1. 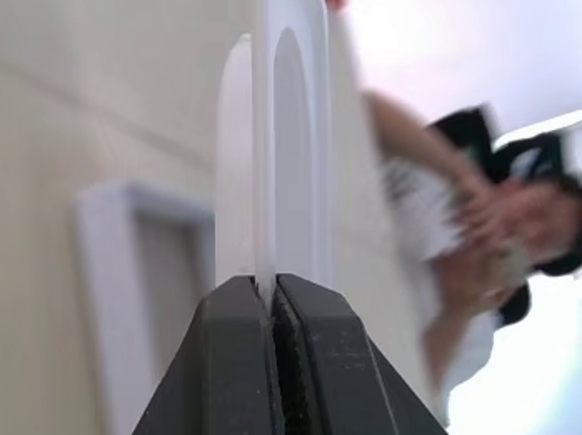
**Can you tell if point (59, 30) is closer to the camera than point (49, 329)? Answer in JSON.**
{"value": false}

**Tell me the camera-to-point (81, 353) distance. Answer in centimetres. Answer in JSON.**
{"value_cm": 21.6}

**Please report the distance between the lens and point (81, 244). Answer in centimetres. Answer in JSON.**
{"value_cm": 23.2}

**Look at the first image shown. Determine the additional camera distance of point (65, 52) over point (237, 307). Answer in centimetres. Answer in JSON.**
{"value_cm": 17.6}

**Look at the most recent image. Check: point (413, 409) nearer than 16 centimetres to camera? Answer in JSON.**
{"value": true}

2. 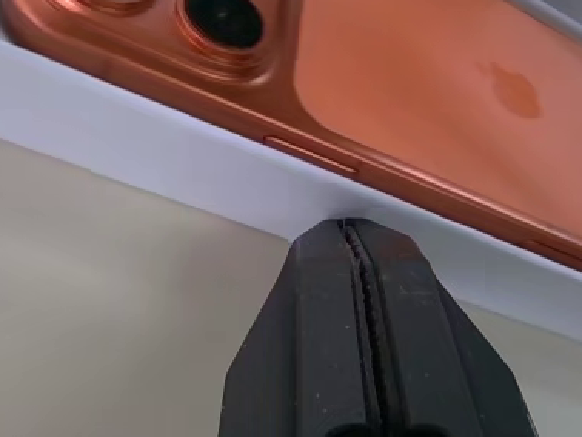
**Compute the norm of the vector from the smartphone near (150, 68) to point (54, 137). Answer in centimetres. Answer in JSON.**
{"value_cm": 1.9}

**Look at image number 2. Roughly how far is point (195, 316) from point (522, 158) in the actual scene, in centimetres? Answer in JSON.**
{"value_cm": 7.0}

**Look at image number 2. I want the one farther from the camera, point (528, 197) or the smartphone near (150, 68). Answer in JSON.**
{"value": "point (528, 197)"}

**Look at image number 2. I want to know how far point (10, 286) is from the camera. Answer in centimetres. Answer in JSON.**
{"value_cm": 8.7}

